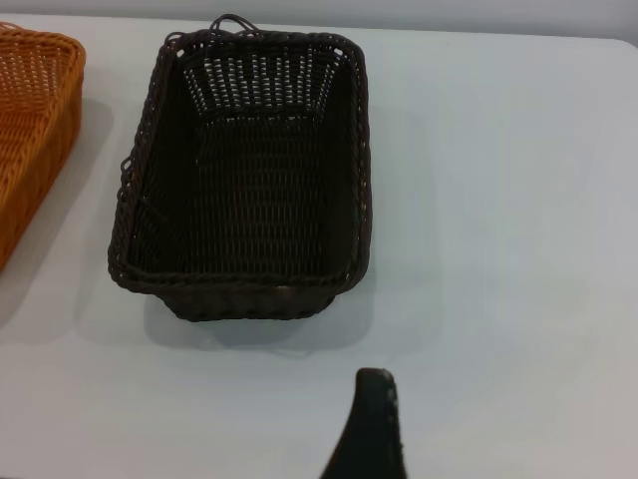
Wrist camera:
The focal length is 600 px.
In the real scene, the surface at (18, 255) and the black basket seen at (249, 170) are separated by 22.8 centimetres, point to point.
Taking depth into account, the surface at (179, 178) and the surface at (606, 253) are 39.5 centimetres apart.
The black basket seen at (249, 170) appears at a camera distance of 60.6 centimetres.
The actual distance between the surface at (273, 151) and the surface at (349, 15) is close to 24.8 centimetres.
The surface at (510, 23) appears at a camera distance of 74.8 centimetres.
